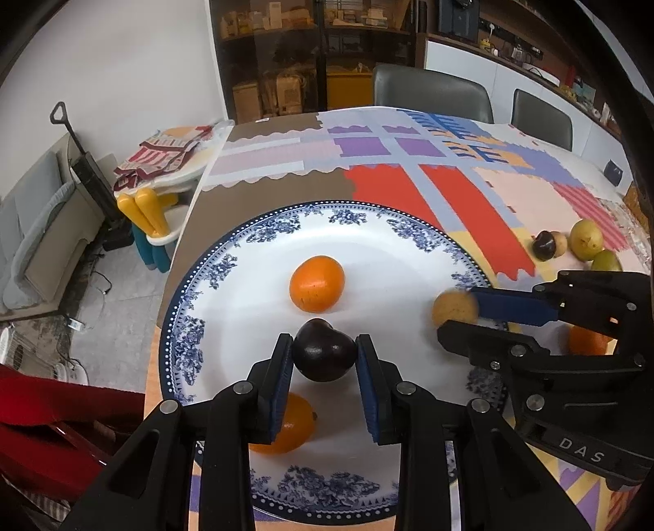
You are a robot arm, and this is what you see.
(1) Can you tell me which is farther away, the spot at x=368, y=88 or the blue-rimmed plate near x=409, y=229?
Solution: spot at x=368, y=88
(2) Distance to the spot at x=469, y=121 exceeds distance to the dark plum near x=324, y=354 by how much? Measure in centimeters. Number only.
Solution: 33.6
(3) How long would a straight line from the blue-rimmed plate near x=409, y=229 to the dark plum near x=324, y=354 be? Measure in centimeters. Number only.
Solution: 12.5
